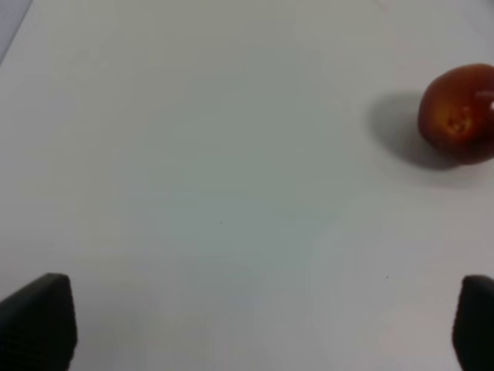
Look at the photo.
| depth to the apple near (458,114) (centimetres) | 35.2 |
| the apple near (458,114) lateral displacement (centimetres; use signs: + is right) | 15.2 |
